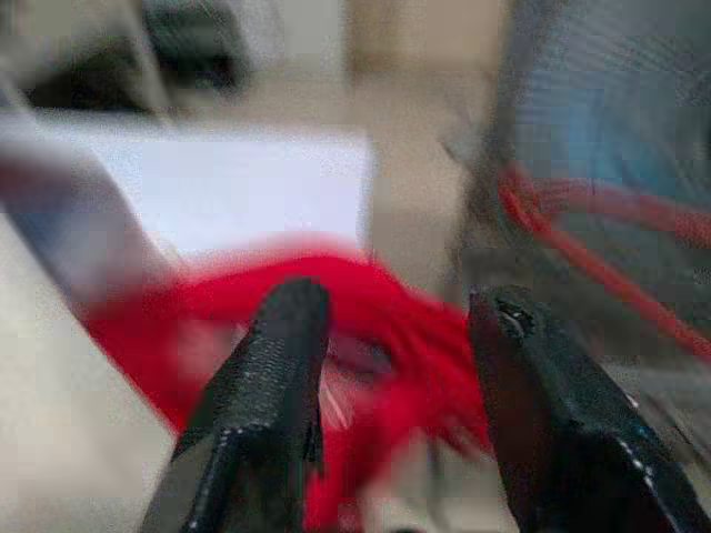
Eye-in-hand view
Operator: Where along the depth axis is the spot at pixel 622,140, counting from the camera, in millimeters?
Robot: 459 millimeters.
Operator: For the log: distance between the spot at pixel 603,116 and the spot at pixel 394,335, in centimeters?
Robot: 36.6 centimeters.
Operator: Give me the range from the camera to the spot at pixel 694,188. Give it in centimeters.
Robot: 45.8 centimeters.
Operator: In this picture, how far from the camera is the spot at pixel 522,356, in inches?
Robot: 2.8 inches.
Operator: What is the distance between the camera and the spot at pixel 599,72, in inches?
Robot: 17.4 inches.
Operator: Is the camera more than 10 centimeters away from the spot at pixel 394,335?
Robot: Yes.
